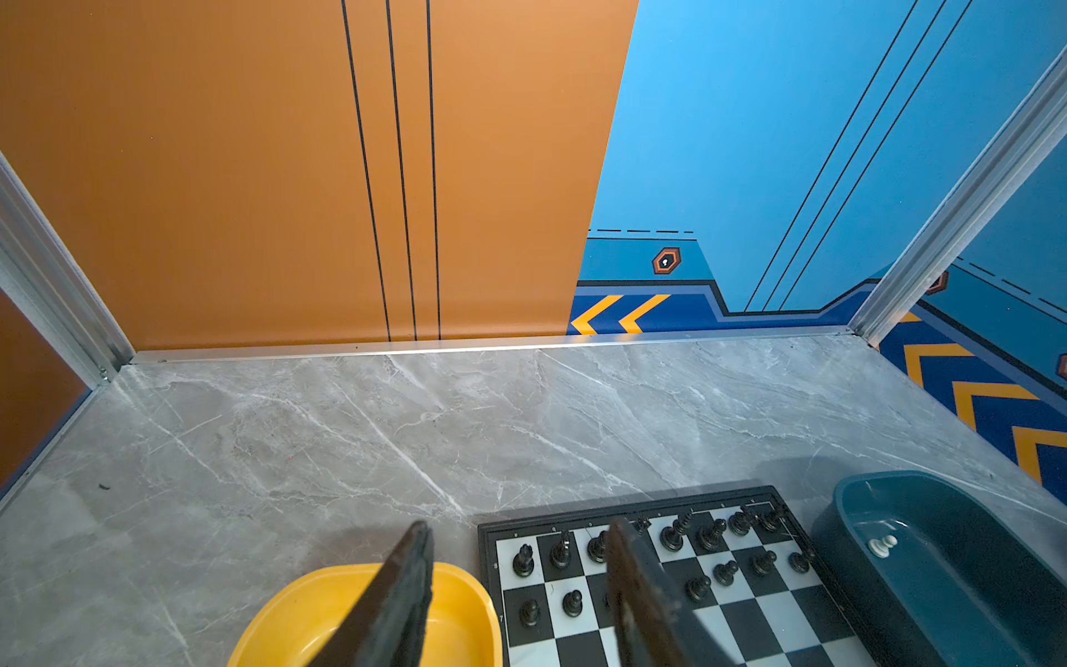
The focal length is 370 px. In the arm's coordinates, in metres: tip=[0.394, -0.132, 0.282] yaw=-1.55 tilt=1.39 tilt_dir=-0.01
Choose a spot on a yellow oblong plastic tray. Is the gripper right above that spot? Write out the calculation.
Yellow oblong plastic tray: pixel (290, 628)
Going straight down, the gripper lands: below the picture
Error right in the picture ≈ -0.129 m
Error up in the picture ≈ 0.047 m
Picture right, in the arm's axes = (cos(yaw), sin(yaw)) = (cos(-1.55), sin(-1.55)) = (0.021, -1.000)
Picture up, in the arm's axes = (-sin(yaw), cos(yaw)) = (1.000, 0.021)
Move = error right × picture right + error up × picture up = -0.129 × (0.021, -1.000) + 0.047 × (1.000, 0.021) = (0.044, 0.130) m
Target = tip + move = (0.394, -0.132) + (0.044, 0.130) = (0.438, -0.002) m
Length of the move = √(0.044² + 0.130²) = 0.137 m
Lined up (within 0.02 m)? 0.137 ≥ 0.02, so no
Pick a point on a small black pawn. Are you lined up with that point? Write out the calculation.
Small black pawn: pixel (724, 571)
Going straight down, the gripper lands: below the picture
Error right in the picture ≈ 0.210 m
Error up in the picture ≈ 0.090 m
Picture right, in the arm's axes = (cos(yaw), sin(yaw)) = (cos(-1.55), sin(-1.55)) = (0.021, -1.000)
Picture up, in the arm's axes = (-sin(yaw), cos(yaw)) = (1.000, 0.021)
Move = error right × picture right + error up × picture up = 0.210 × (0.021, -1.000) + 0.090 × (1.000, 0.021) = (0.094, -0.208) m
Target = tip + move = (0.394, -0.132) + (0.094, -0.208) = (0.488, -0.340) m
Length of the move = √(0.094² + (-0.208)²) = 0.228 m
Lined up (within 0.02 m)? 0.228 ≥ 0.02, so no
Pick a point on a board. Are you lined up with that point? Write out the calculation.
Board: pixel (776, 621)
Going straight down, the gripper lands: below the picture
Error right in the picture ≈ 0.245 m
Error up in the picture ≈ 0.060 m
Picture right, in the arm's axes = (cos(yaw), sin(yaw)) = (cos(-1.55), sin(-1.55)) = (0.021, -1.000)
Picture up, in the arm's axes = (-sin(yaw), cos(yaw)) = (1.000, 0.021)
Move = error right × picture right + error up × picture up = 0.245 × (0.021, -1.000) + 0.060 × (1.000, 0.021) = (0.065, -0.244) m
Target = tip + move = (0.394, -0.132) + (0.065, -0.244) = (0.459, -0.376) m
Length of the move = √(0.065² + (-0.244)²) = 0.253 m
Lined up (within 0.02 m)? 0.253 ≥ 0.02, so no
